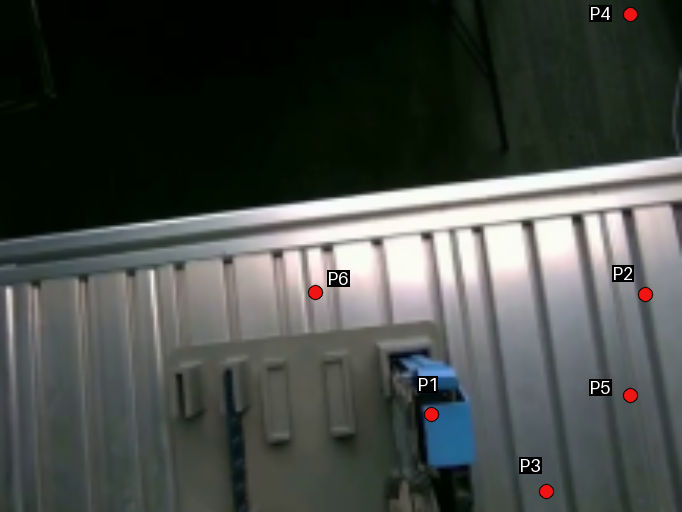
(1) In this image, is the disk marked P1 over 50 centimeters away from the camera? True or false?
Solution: False.
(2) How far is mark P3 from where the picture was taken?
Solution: Approx. 34.0 centimeters.
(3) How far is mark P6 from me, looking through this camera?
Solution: Approx. 36.5 centimeters.
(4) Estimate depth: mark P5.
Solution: Approx. 34.6 centimeters.
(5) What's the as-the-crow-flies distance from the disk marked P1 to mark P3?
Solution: Approx. 21.3 centimeters.
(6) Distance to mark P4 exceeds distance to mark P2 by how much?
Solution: Approx. 89.6 centimeters.
